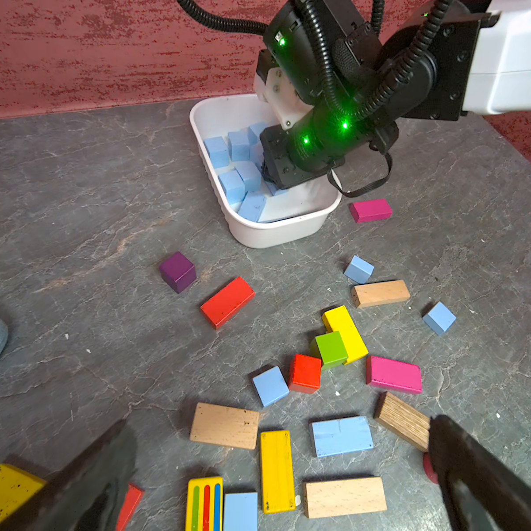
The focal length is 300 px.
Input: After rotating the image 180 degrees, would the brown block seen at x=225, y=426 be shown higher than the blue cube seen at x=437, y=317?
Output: yes
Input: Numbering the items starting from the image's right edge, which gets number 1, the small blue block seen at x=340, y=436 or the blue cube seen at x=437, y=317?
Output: the blue cube
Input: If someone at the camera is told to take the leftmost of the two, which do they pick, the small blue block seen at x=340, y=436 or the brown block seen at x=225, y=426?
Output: the brown block
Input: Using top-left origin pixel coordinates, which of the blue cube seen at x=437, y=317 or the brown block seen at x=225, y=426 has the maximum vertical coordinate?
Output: the brown block
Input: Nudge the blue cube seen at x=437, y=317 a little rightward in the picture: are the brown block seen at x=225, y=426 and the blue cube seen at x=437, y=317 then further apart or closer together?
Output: further apart
